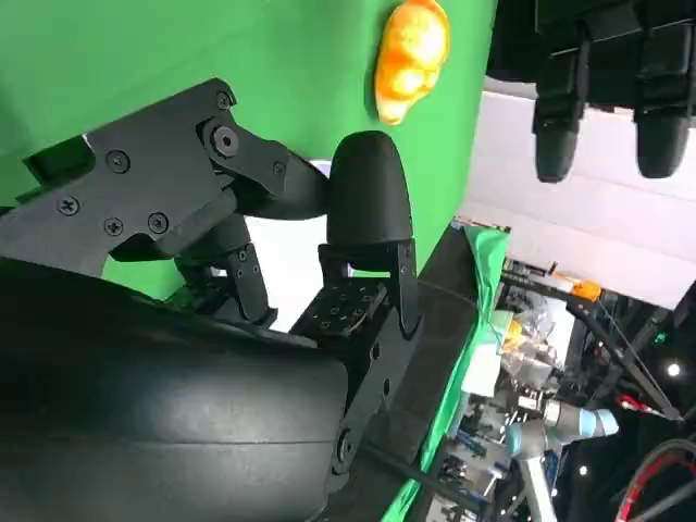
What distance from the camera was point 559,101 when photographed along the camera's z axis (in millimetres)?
220

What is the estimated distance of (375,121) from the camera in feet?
1.324

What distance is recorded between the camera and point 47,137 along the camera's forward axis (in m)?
0.162

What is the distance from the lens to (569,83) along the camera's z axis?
216 millimetres

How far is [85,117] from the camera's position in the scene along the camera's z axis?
17.2 centimetres

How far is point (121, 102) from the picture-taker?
0.184 metres
